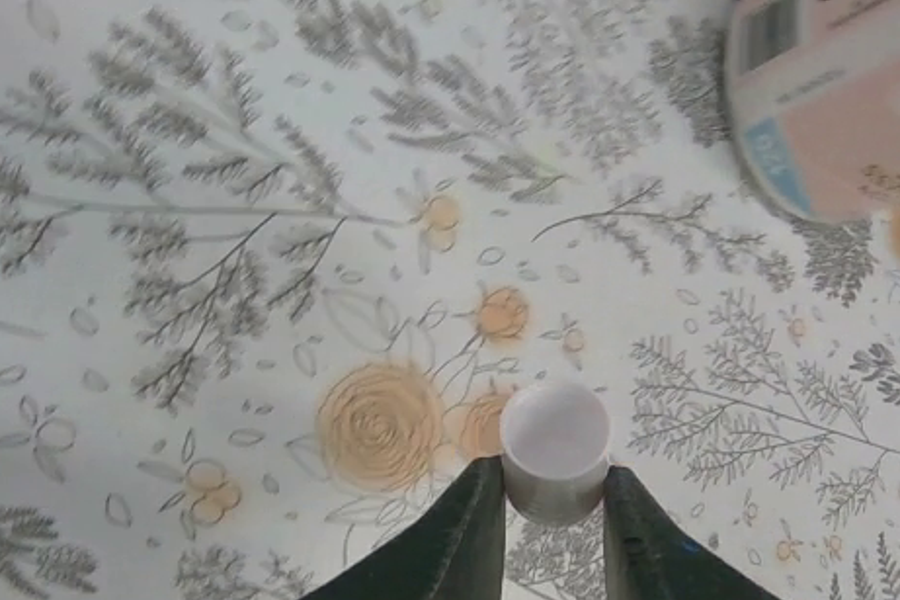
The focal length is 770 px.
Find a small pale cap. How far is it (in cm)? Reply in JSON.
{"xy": [555, 432], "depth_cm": 14.1}
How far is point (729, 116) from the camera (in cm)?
31.6
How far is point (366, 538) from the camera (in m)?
0.23
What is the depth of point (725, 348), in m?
0.31
